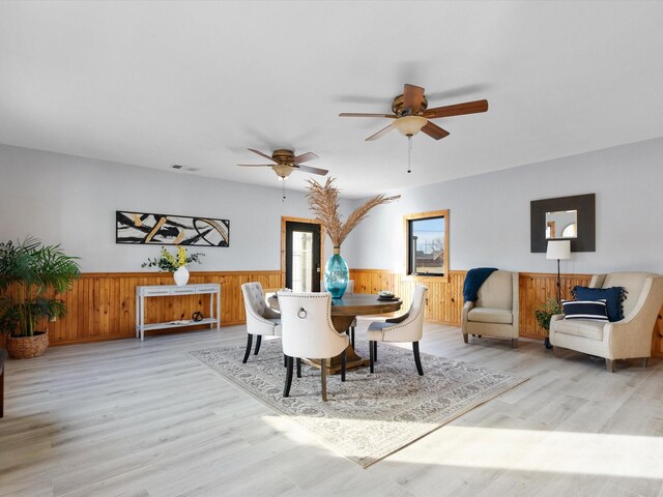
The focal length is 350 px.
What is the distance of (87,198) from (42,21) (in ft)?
11.4

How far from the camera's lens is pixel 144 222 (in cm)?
546

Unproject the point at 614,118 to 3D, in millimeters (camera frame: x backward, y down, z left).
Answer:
(-3533, -1296, -2825)

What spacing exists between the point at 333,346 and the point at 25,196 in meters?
4.59

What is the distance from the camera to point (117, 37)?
89.4 inches

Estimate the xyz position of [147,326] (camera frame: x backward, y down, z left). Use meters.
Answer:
(-5.18, 1.14, 2.69)

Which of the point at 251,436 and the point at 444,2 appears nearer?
the point at 444,2

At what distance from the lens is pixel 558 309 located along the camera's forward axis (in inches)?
179

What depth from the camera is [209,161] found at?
5.11 m

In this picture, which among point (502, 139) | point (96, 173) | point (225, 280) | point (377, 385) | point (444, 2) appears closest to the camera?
point (444, 2)

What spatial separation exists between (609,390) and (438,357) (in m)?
1.58

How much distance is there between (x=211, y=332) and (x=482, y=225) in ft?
15.5

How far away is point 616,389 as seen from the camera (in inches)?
124

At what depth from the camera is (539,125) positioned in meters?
3.72

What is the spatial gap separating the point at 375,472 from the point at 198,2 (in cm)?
276

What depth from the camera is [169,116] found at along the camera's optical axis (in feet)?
11.5

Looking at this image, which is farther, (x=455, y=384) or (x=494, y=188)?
(x=494, y=188)

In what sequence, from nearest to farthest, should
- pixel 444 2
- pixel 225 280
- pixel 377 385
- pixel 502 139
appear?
pixel 444 2, pixel 377 385, pixel 502 139, pixel 225 280

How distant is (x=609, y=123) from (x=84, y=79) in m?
4.90

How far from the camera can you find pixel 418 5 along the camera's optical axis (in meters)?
1.96

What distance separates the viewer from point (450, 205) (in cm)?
632

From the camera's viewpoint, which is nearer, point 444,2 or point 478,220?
point 444,2

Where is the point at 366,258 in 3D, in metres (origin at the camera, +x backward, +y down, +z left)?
(-8.02, 0.22, -0.79)
